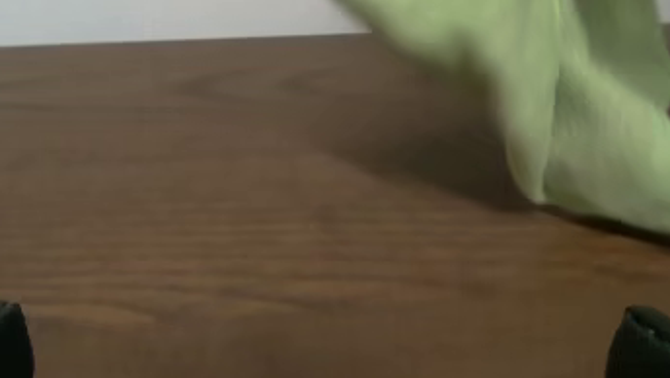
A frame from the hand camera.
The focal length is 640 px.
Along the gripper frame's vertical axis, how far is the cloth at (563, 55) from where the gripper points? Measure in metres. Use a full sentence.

The up/down offset of the cloth at (563, 55) from the tool axis, in the tool frame, is 0.046 m down.

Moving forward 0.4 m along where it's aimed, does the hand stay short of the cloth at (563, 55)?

No

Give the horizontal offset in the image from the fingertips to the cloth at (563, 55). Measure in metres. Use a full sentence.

Measured left/right from the fingertips, the cloth at (563, 55) sits 0.132 m right.

